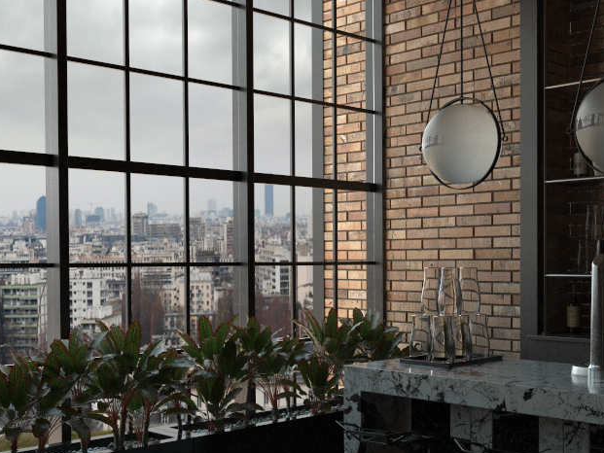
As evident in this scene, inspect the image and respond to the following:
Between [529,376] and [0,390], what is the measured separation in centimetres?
224

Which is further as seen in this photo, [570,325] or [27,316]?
[570,325]

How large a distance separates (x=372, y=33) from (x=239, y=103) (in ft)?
4.51

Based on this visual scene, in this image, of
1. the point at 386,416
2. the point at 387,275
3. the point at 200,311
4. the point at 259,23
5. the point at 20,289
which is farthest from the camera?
the point at 387,275

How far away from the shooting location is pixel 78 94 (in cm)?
463

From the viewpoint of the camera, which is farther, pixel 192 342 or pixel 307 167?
pixel 307 167

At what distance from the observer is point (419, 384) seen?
337 centimetres

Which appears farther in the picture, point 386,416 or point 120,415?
point 120,415

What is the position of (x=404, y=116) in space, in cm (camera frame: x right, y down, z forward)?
(71, -76, 602)

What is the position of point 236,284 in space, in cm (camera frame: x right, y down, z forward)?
(-40, 36, 530)

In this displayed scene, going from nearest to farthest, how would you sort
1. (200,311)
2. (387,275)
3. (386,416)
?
(386,416)
(200,311)
(387,275)

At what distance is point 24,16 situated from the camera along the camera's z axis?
4.45 m

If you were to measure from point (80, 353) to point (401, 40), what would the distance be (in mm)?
3278

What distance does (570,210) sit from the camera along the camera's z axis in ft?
18.0

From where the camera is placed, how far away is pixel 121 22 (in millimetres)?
4821

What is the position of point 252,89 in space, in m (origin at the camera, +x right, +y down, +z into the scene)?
(-0.30, -0.83, 5.33)

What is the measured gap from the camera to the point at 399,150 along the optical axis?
6044 millimetres

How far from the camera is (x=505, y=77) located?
5.42 meters

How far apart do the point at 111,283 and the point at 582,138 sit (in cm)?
267

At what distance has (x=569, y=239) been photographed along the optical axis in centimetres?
547

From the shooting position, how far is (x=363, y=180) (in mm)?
6097

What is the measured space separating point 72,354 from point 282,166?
78.7 inches

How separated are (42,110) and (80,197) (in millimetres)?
481
